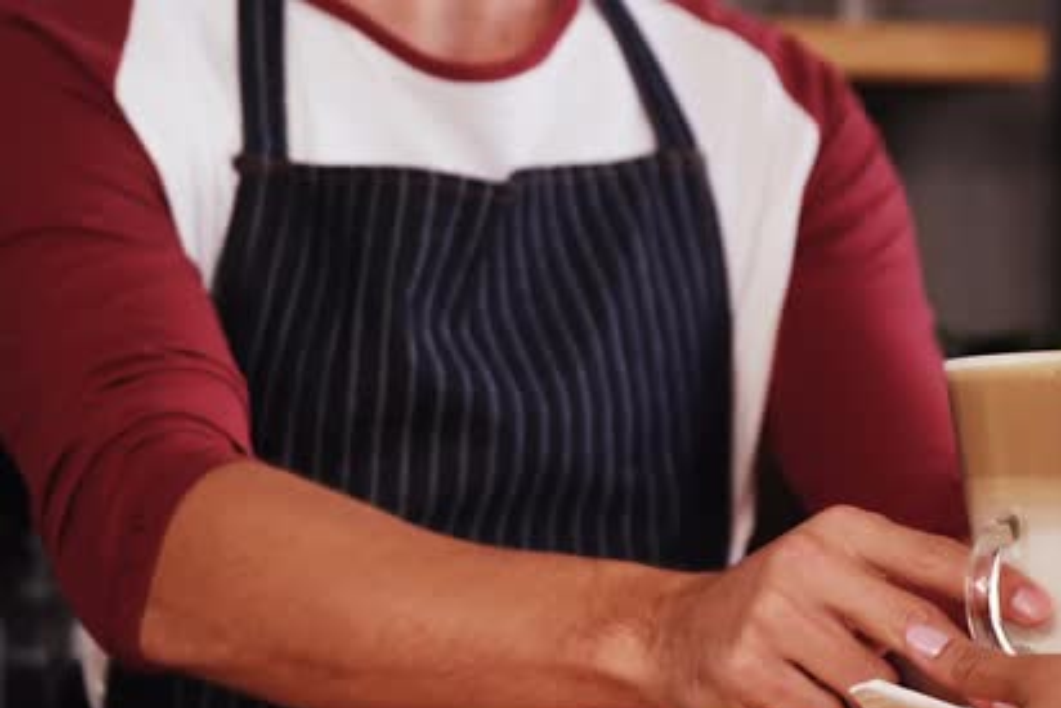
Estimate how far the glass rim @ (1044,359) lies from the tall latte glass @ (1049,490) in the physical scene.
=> 0.06m
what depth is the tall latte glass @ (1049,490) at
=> 1.52m
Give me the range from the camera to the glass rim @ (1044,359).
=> 1.50m
